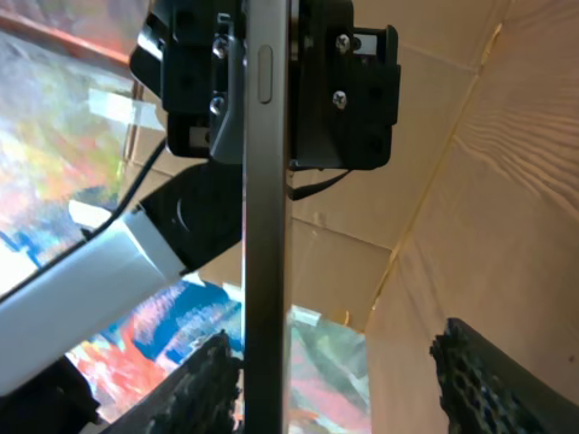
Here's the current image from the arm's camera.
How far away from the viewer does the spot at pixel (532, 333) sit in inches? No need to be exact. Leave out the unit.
12
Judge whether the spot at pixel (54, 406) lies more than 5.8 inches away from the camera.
yes
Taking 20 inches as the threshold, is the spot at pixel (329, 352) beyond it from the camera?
yes
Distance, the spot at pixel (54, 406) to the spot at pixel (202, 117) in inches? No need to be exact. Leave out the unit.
12
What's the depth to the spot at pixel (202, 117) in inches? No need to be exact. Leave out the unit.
7
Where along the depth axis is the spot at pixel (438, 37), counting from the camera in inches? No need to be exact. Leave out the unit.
26
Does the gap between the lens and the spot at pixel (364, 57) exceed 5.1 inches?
yes
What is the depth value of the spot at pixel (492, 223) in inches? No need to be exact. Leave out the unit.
17
